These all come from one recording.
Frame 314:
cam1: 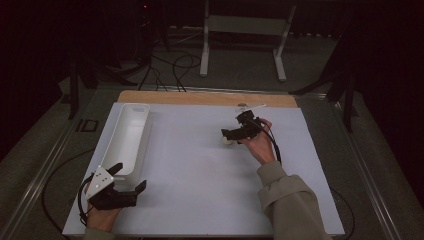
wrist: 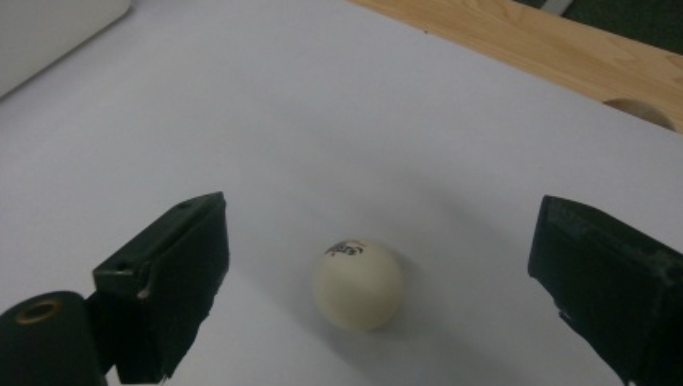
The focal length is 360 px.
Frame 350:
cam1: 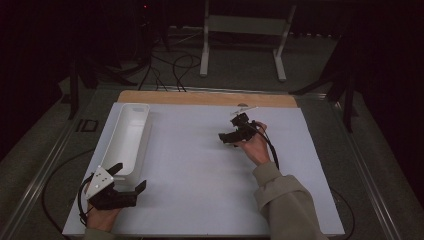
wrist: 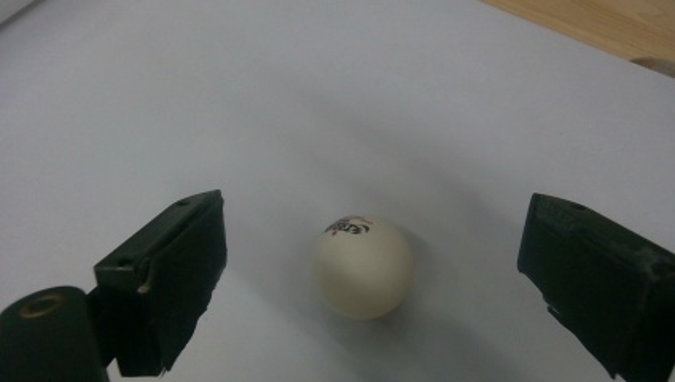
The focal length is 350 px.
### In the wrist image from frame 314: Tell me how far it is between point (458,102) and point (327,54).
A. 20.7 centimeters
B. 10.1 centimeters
B

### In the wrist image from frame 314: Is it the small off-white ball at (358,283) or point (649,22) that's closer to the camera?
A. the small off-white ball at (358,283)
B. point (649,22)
A

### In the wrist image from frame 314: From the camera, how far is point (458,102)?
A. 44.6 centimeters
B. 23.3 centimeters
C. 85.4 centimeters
B

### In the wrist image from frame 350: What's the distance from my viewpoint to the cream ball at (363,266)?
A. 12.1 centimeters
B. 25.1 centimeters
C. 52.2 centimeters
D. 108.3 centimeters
A

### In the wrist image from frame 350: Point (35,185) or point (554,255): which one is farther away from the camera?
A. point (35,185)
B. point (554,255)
A

